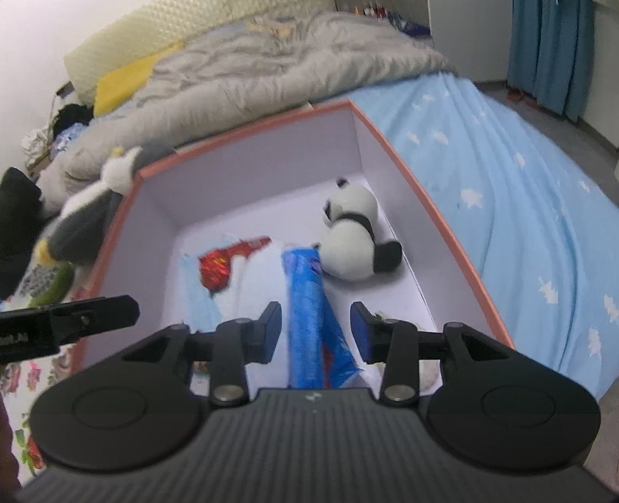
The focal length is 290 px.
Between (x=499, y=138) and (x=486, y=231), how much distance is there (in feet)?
0.765

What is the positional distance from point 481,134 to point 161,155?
1.847 ft

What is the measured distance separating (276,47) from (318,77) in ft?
1.018

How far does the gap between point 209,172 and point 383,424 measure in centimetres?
38.8

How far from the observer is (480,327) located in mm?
146

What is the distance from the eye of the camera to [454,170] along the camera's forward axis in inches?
14.87

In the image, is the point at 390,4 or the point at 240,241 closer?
the point at 240,241

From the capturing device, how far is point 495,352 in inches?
2.89

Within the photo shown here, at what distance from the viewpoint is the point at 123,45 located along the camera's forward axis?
48.76 inches

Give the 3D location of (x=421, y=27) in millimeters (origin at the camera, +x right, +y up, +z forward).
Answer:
(653, 1311, 1248)

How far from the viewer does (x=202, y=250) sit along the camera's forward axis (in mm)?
391

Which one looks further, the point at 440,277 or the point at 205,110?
the point at 205,110

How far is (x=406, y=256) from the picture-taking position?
0.965ft

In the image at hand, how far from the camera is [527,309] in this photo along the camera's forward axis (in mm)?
227

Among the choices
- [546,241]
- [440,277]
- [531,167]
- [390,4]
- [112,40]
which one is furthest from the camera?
[390,4]

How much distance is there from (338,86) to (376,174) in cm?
37.8

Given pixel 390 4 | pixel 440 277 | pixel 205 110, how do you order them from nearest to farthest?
1. pixel 440 277
2. pixel 205 110
3. pixel 390 4

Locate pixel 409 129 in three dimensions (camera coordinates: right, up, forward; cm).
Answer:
(17.7, 21.6, 46.7)

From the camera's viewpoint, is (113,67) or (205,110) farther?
(113,67)

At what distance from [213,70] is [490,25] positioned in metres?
1.800

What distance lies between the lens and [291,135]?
36.0cm

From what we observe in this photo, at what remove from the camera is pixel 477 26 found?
119.7cm

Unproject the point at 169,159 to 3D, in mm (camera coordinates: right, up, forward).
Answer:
(-192, 124, 354)
